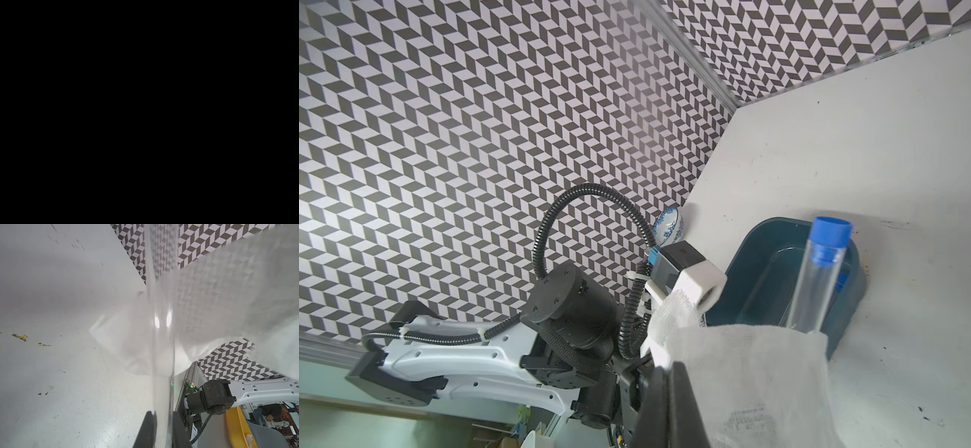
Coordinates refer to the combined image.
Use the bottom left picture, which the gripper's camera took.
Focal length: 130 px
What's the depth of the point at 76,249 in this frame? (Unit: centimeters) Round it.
Approx. 34 centimetres.
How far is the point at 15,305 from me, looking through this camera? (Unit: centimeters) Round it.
Approx. 19 centimetres.
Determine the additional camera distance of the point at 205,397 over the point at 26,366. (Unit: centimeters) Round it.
Approx. 19 centimetres.
